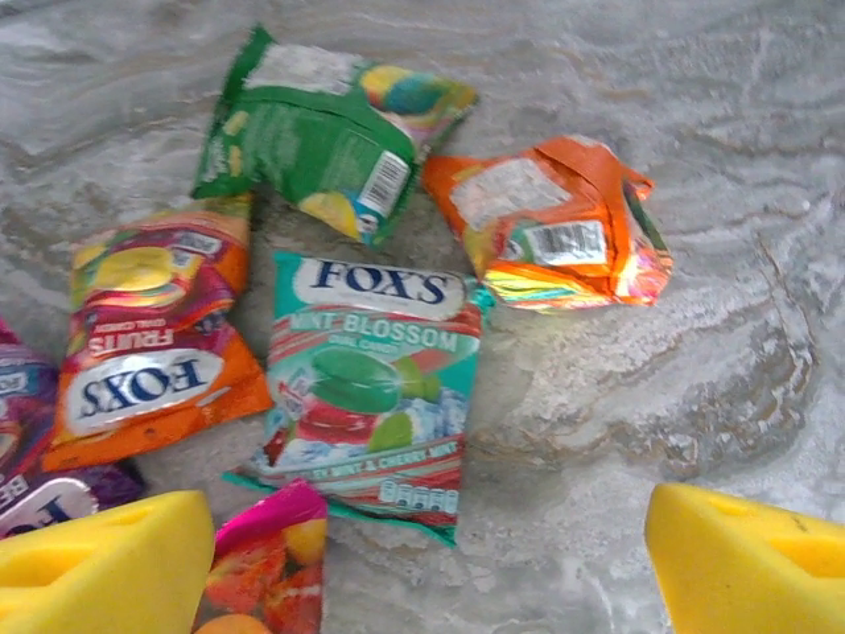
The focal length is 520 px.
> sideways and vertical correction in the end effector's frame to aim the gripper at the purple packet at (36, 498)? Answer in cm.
21.9 cm to the left; 14.3 cm down
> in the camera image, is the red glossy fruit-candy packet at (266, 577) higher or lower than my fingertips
Lower
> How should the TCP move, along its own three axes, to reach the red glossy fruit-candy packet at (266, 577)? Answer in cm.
7.6 cm to the left; 14.3 cm down; 9.8 cm forward
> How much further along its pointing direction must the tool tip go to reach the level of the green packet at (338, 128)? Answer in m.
0.236 m
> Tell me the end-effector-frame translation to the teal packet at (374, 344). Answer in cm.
2.7 cm to the left; 5.6 cm down; 16.9 cm forward
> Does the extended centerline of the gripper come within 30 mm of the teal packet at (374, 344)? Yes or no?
No
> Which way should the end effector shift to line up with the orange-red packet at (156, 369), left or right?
Left
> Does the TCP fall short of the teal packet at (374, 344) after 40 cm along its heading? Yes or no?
No
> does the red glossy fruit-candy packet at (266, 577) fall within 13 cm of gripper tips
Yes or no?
No
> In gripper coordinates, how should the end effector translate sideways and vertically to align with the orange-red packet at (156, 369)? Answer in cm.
15.2 cm to the left; 7.9 cm down
